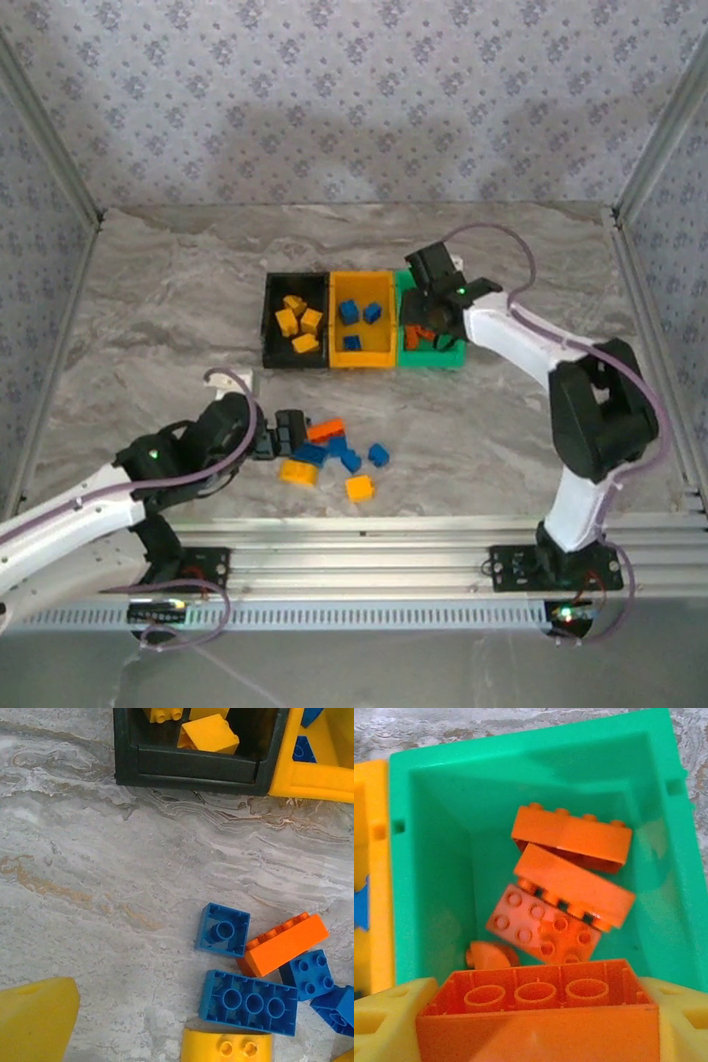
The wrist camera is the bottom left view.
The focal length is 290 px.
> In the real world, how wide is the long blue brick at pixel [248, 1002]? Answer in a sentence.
Side to side, the width of the long blue brick at pixel [248, 1002] is about 3.1 centimeters.
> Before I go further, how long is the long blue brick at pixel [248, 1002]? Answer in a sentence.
The longest side of the long blue brick at pixel [248, 1002] is approximately 6.6 centimeters.
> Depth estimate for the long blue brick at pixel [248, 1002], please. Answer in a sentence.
The camera sees the long blue brick at pixel [248, 1002] at a depth of 19.9 centimeters.
